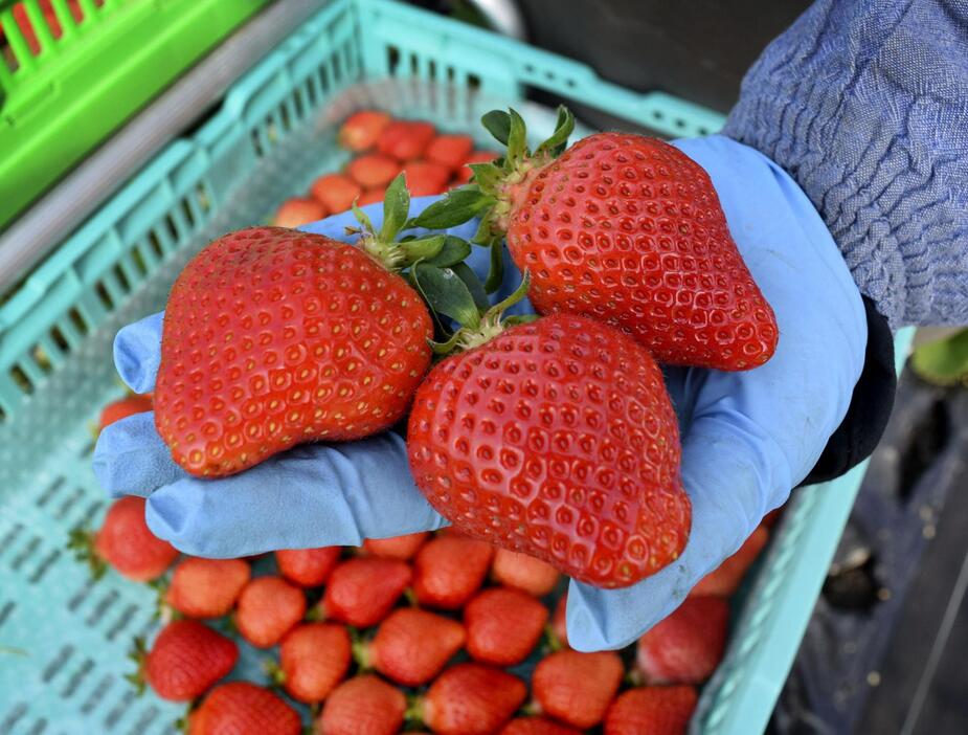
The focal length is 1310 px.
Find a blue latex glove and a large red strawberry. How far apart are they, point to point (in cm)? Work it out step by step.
Blue latex glove: at (707, 403), depth: about 32.7 cm
Large red strawberry: at (627, 242), depth: about 28.9 cm
Difference across the image: about 4.4 cm
Depth difference = 32.7 - 28.9 = 3.8 cm
Straight-line distance = sqrt(difference across the image^2 + depth difference^2) = sqrt(4.4^2 + 3.8^2) = 5.8 cm
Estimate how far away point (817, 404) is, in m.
0.319
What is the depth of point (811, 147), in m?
0.344
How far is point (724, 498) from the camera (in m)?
0.304
